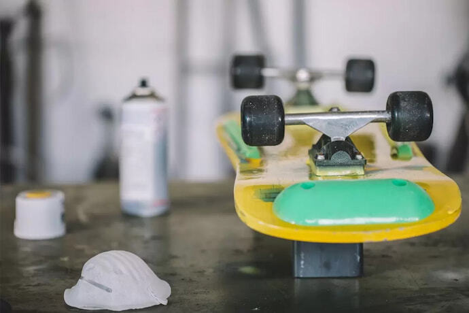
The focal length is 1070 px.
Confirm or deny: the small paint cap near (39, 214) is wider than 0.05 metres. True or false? true
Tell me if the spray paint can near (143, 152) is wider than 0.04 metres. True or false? true
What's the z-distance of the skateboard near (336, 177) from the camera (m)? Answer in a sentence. The scene depth at the skateboard near (336, 177) is 1.16 metres.
